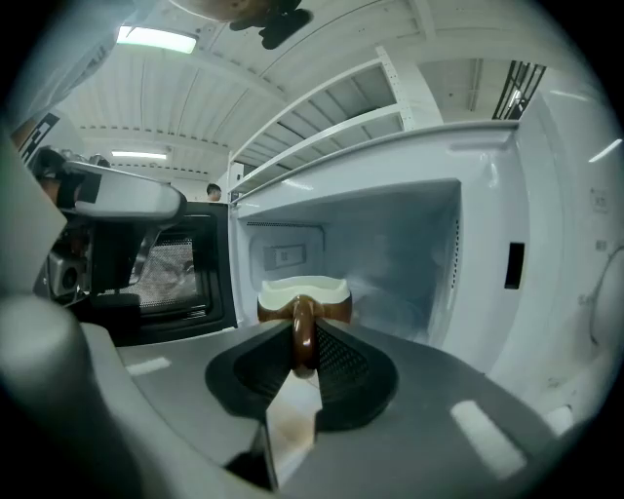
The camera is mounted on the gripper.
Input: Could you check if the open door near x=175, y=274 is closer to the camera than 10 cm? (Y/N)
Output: N
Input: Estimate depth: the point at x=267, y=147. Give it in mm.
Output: I'd estimate 1409 mm.
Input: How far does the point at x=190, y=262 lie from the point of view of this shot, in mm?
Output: Estimated at 210 mm.
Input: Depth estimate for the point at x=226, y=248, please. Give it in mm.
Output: 238 mm, roughly.
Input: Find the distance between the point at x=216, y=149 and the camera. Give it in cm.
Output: Maybe 254.0 cm.
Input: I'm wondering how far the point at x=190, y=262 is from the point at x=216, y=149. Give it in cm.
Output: My estimate is 365.6 cm.
